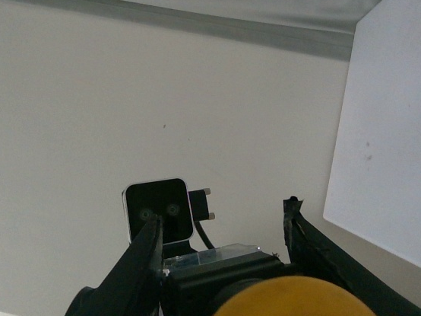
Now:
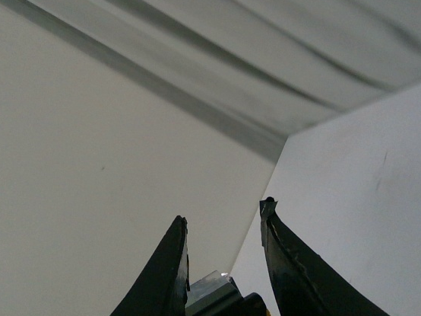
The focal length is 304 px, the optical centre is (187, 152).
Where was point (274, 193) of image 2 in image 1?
[357, 94]
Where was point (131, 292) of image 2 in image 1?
on the gripper
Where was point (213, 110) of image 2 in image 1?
[258, 25]
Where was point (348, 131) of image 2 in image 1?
out of view
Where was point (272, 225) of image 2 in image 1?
on the gripper
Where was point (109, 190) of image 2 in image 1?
[177, 146]
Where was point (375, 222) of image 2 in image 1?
out of view
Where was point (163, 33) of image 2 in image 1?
out of view
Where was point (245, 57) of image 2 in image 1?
out of view
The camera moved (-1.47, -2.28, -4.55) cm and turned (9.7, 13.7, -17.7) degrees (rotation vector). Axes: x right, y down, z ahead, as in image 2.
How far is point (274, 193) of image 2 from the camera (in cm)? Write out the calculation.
Same point in image 1: (357, 94)
Lens distortion: small
With the camera's turn undone = (357, 94) rotated by (-9.7, -13.7, 17.7) degrees = (273, 187)
Parallax in y = 187 - 193 = -6 px, too small to triangulate
Estimated depth ≈ 76.9 cm
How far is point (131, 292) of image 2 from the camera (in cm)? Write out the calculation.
Same point in image 1: it moves with the camera, so can't triangulate
Estimated depth ≈ 6.7 cm
